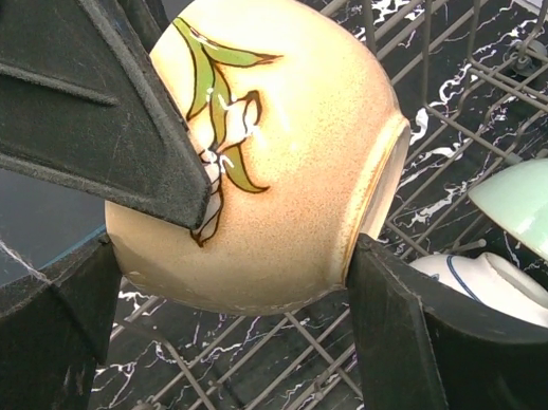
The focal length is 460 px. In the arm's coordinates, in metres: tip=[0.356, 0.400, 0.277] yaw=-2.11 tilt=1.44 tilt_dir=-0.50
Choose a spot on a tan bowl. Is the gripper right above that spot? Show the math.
Tan bowl: pixel (299, 135)
Spot straight below the gripper: (234, 242)
Error right in the picture ≈ 0.029 m
Error up in the picture ≈ 0.007 m
Picture right, in the arm's axes = (cos(yaw), sin(yaw)) = (cos(-2.11), sin(-2.11)) = (-0.513, -0.858)
Picture up, in the arm's axes = (-sin(yaw), cos(yaw)) = (0.858, -0.513)
Move = error right × picture right + error up × picture up = 0.029 × (-0.513, -0.858) + 0.007 × (0.858, -0.513) = (-0.009, -0.028) m
New position = tip + move = (0.356, 0.400) + (-0.009, -0.028) = (0.347, 0.372) m
Length of the move = √((-0.009)² + (-0.028)²) = 0.029 m
Lined up (within 0.02 m)? 0.029 ≥ 0.02, so no
